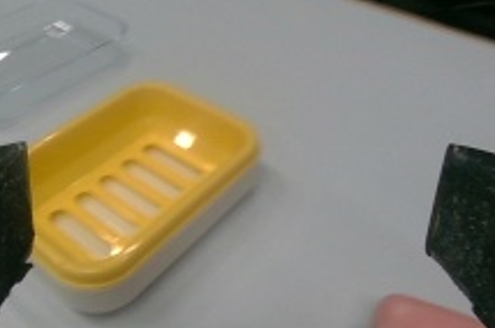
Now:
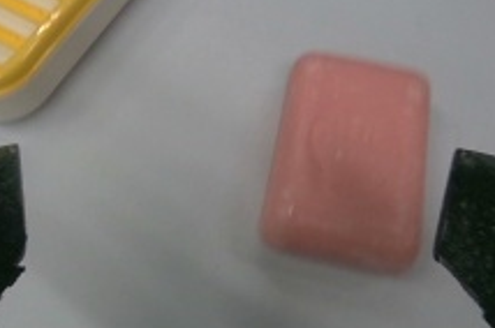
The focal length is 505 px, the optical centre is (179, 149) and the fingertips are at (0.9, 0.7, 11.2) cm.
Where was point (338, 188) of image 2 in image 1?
out of view
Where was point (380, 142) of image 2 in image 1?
out of view
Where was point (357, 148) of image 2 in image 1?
out of view
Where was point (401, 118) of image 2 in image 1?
out of view
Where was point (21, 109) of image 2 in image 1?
[109, 305]
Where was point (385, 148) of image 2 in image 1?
out of view
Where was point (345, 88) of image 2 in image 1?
out of view
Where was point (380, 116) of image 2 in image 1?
out of view
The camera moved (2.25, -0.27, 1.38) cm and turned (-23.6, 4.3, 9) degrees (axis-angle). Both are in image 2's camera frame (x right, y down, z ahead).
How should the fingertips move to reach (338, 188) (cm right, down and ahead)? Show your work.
In image 1: out of view, so can't triangulate
Depth: about 17.5 cm
Right of the camera = (x - centre x) * depth / focal length = (338 - 179) * 17.5 / 505 = 5.5 cm
Down from the camera = (y - centre y) * depth / focal length = (188 - 149) * 17.5 / 505 = 1.4 cm
Offset = (right, down, depth) - fingertips = (5.5, 1.4, 17.5) - (0.9, 0.7, 11.2) = (4.6, 0.7, 6.3) cm
Between the fingers? no
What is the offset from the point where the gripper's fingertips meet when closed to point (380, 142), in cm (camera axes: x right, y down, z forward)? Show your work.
In image 1: out of view, so can't triangulate
Depth: about 18.1 cm
Right of the camera = (x - centre x) * depth / focal length = (380 - 179) * 18.1 / 505 = 7.2 cm
Down from the camera = (y - centre y) * depth / focal length = (142 - 149) * 18.1 / 505 = -0.3 cm
Offset = (right, down, depth) - fingertips = (7.2, -0.3, 18.1) - (0.9, 0.7, 11.2) = (6.3, -1.0, 6.9) cm
Between the fingers? no
